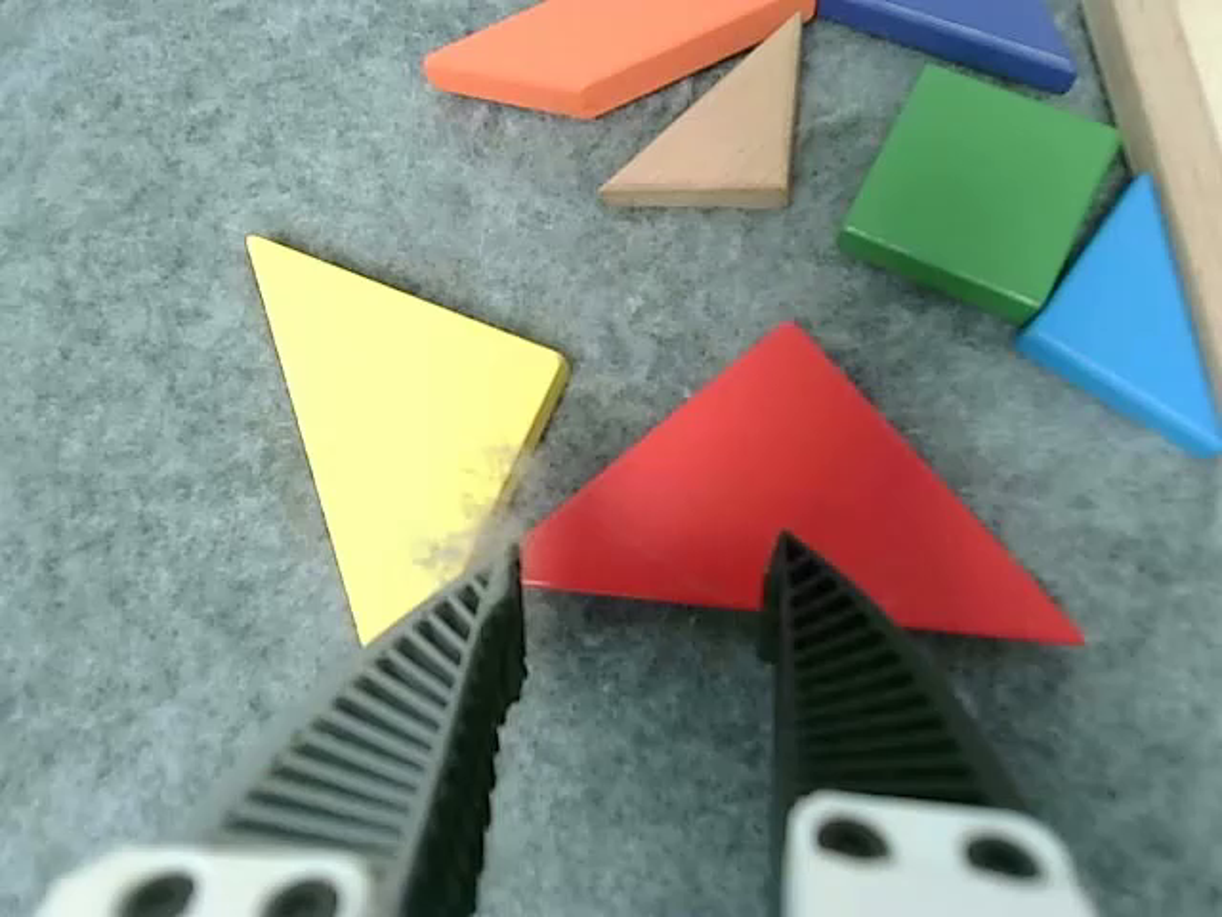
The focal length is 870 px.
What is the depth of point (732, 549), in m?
0.130
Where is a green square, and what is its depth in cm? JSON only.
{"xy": [978, 190], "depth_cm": 13.2}
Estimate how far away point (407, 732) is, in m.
0.089
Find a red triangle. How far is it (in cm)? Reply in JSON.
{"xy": [781, 486], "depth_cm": 13.1}
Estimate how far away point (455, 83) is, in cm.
15.1
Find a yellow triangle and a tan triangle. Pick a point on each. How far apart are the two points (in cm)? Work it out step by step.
Yellow triangle: at (403, 430), depth ≈ 13.9 cm
Tan triangle: at (724, 144), depth ≈ 14.5 cm
Difference in the image plane ≈ 7.1 cm
Depth difference = 14.5 − 13.9 = 0.6 cm
Total distance = √(difference in the image plane² + depth difference²) = √(7.1² + 0.6²) = 7.1 cm
